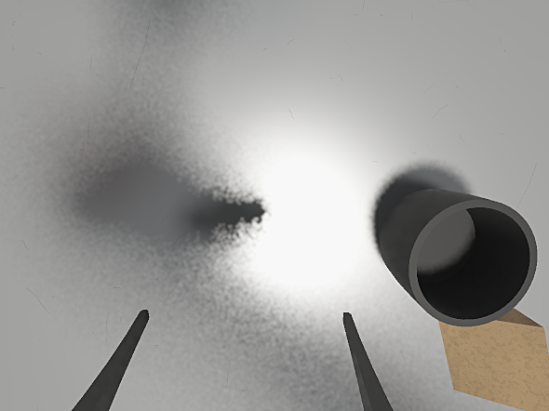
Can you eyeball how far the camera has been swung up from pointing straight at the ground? 13°
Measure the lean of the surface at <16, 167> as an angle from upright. 90°
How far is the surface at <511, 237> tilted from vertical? 1°
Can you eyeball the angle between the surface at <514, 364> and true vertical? 43°
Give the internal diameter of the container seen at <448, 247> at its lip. 5.4 cm
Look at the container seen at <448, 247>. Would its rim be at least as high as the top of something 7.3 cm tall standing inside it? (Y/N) N
